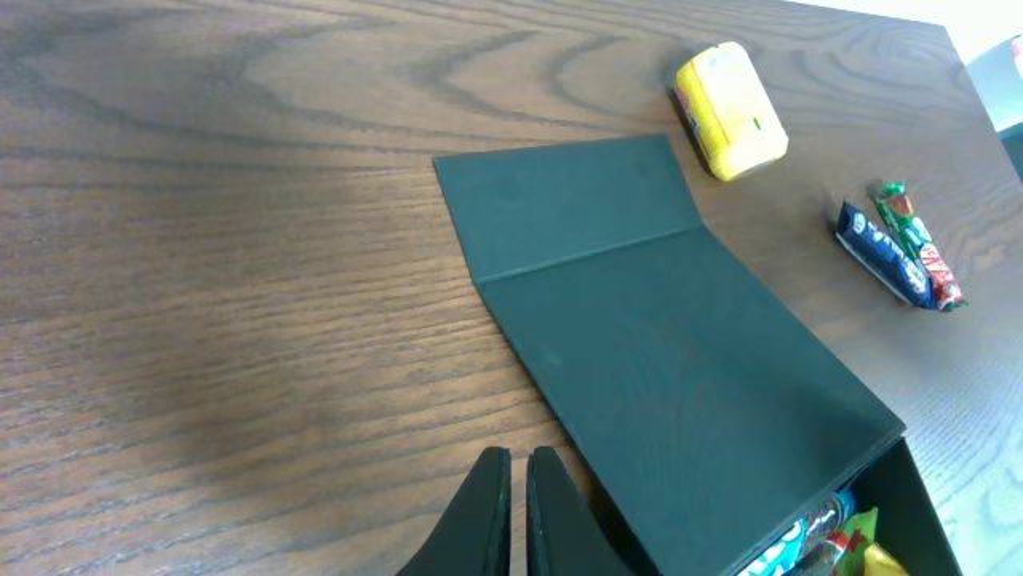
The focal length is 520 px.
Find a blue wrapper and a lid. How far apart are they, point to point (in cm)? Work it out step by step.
Blue wrapper: at (865, 240), depth ≈ 46.7 cm
Lid: at (723, 421), depth ≈ 26.9 cm
Difference in the image plane ≈ 23.8 cm
Depth difference = 46.7 − 26.9 = 19.8 cm
Straight-line distance = √(difference in the image plane² + depth difference²) = √(23.8² + 19.8²) = 31.0 cm
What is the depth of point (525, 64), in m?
0.356
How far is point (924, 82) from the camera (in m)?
0.691
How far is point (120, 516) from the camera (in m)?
0.194
